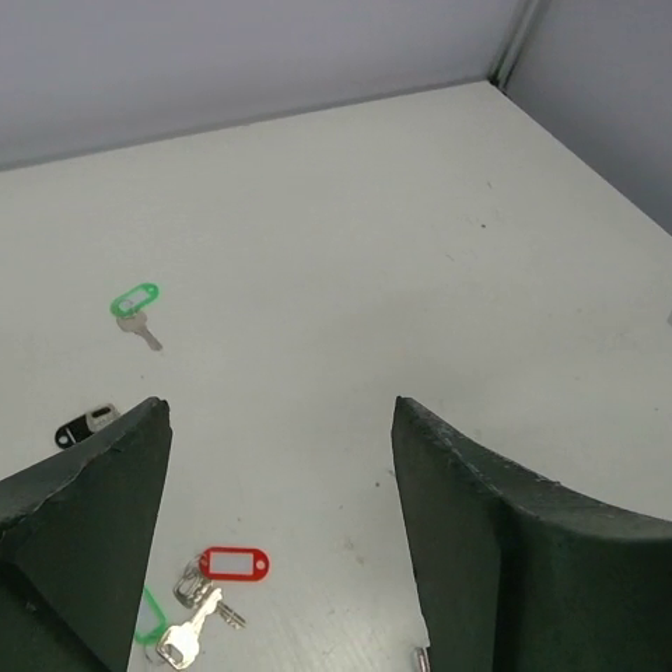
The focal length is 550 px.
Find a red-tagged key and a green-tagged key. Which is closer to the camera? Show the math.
Red-tagged key: at (224, 563), depth ~ 38.1 cm
Green-tagged key: at (132, 301), depth ~ 50.6 cm
Depths: 38.1 < 50.6
Closer to the camera: red-tagged key
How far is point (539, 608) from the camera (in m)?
0.065
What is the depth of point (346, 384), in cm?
48.1
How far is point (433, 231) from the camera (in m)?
0.612
